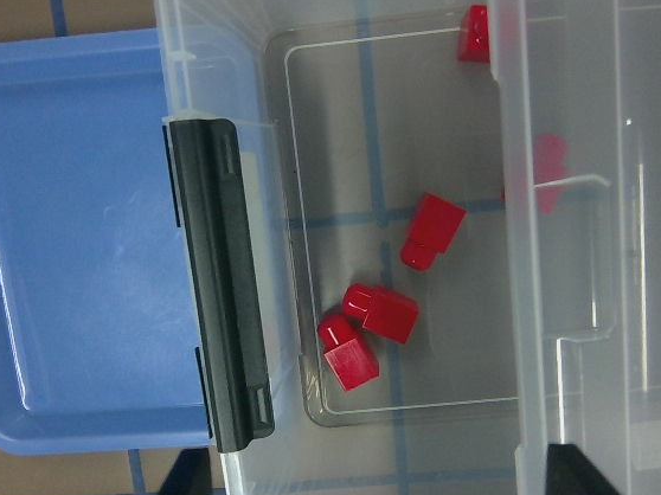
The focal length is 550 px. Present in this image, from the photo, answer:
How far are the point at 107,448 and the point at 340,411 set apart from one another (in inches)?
8.07

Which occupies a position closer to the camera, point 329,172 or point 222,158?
point 222,158

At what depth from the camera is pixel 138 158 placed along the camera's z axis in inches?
17.67

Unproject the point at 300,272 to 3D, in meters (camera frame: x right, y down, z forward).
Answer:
(-0.025, 0.021, 0.453)

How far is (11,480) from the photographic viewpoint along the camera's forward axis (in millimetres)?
499

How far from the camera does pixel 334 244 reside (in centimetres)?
44.9

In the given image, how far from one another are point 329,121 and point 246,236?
0.613 ft

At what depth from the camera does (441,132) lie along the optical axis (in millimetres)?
433

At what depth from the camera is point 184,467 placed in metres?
0.132

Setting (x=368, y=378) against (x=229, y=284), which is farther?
(x=368, y=378)

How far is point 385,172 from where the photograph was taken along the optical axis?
1.444 feet

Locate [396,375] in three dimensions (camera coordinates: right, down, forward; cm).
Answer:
(5.6, 10.9, 46.4)

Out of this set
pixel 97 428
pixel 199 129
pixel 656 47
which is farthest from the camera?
pixel 97 428

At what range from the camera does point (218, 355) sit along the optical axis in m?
0.282

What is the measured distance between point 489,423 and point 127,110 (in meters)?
0.399

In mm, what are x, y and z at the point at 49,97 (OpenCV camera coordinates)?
(-227, -121, 446)

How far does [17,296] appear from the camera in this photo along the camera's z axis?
472mm

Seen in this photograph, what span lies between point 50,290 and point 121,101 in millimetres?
172

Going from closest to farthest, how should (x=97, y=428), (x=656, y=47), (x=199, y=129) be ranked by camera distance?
(x=199, y=129), (x=656, y=47), (x=97, y=428)

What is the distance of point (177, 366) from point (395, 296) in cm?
20.0

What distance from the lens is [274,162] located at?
0.437 m

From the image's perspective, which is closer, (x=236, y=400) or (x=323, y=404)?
(x=236, y=400)

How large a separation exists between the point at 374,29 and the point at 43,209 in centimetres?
30.7
